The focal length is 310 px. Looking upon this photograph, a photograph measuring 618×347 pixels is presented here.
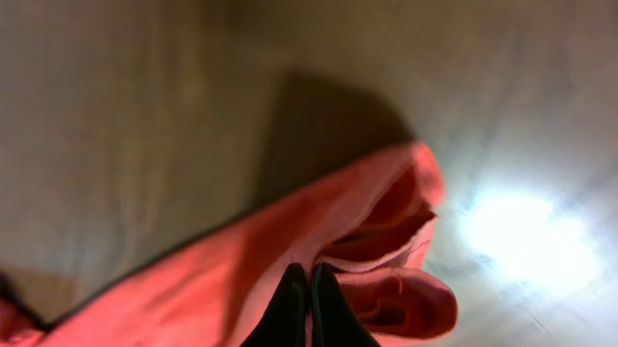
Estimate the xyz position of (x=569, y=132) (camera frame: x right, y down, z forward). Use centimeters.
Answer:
(13.6, -2.1, 16.1)

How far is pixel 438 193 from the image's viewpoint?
0.606 feet

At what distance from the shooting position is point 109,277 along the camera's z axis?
26.3cm

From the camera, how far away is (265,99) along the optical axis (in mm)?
187

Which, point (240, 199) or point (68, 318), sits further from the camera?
point (68, 318)

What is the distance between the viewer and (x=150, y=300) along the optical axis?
0.262m

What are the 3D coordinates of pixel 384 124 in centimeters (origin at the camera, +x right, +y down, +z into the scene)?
(4.5, -2.7, 17.8)

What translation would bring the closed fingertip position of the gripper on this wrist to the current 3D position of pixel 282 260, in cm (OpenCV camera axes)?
(-1.7, 2.8, 12.7)

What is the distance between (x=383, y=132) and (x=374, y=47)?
46mm

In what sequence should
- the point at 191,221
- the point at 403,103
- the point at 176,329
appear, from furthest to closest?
the point at 176,329 > the point at 191,221 > the point at 403,103

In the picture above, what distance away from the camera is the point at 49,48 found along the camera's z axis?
0.203m

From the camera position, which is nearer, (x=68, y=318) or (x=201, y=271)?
(x=201, y=271)

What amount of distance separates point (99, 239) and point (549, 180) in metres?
0.315

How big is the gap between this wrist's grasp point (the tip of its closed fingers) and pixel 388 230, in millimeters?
103

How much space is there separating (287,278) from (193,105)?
15.1cm

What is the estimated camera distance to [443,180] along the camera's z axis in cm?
18.2

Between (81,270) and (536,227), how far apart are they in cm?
34.2

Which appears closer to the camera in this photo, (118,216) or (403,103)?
(403,103)

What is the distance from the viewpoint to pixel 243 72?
0.602 feet

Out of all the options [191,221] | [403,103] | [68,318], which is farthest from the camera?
[68,318]

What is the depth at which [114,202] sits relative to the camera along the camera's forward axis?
0.235 meters

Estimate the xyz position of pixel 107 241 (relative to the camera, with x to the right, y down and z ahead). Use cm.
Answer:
(-16.0, 5.6, 25.0)

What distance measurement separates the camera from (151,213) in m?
0.232

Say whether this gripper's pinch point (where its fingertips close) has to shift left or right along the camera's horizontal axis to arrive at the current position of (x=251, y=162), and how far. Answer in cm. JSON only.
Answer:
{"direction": "left", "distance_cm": 3.5}

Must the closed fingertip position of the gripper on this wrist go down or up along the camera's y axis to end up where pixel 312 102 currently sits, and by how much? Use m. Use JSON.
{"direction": "up", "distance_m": 0.075}

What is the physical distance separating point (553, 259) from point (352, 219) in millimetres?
122

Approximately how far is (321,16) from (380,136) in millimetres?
73
